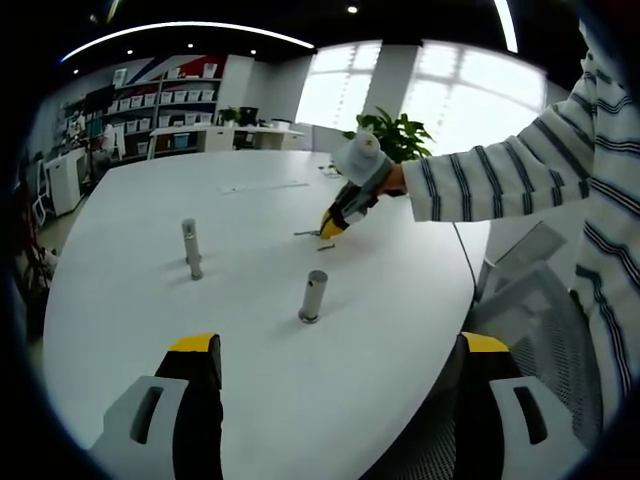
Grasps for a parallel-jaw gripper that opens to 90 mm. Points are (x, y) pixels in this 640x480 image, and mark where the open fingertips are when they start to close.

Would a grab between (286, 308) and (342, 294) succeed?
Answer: Yes

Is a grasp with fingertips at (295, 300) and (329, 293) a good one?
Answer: Yes

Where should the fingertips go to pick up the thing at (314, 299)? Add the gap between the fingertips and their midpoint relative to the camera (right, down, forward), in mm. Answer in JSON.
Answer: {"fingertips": [[294, 292], [331, 301]], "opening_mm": 41, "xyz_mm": [-24, 57, 229]}

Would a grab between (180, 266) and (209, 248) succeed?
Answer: Yes

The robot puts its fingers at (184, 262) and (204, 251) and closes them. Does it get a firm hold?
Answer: Yes

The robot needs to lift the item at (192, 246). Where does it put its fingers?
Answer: [[174, 264], [212, 249]]

